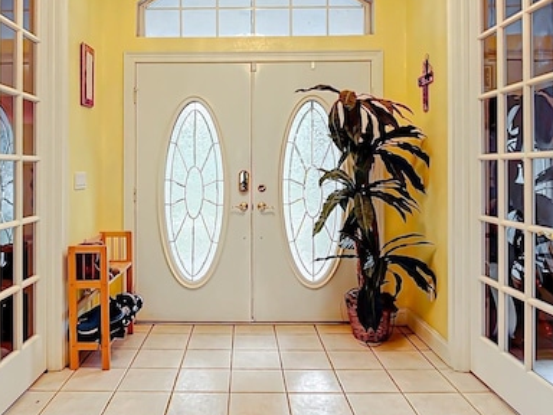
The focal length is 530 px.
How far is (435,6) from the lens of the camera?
10.4 feet

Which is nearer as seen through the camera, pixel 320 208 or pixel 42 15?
pixel 42 15

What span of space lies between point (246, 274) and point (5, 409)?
1.82 metres

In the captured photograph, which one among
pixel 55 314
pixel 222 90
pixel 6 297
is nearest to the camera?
pixel 6 297

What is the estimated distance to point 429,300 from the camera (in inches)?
136

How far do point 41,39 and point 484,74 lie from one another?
2341 millimetres

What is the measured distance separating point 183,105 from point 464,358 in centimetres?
237

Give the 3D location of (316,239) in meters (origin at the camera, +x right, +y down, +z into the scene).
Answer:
(0.27, 0.22, 3.84)

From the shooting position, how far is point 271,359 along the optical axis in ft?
10.4

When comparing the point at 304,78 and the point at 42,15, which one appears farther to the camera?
the point at 304,78

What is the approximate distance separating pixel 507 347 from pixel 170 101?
8.32 ft

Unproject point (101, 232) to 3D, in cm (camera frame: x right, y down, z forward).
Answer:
(-119, 17, 352)

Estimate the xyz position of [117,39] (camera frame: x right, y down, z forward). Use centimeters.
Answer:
(-114, -121, 362)

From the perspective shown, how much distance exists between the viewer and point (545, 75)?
7.28ft

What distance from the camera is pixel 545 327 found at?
2.34 m

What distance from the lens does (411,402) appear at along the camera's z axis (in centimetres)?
265

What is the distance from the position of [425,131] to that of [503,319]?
4.12 feet

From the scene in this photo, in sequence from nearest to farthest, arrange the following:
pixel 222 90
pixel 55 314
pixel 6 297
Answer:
pixel 6 297 < pixel 55 314 < pixel 222 90

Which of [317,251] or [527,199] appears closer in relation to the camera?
[527,199]

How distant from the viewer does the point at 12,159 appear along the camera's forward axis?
7.83 ft

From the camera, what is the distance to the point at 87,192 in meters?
3.31

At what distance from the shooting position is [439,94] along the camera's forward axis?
3150 millimetres

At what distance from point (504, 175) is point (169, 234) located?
2.22 m
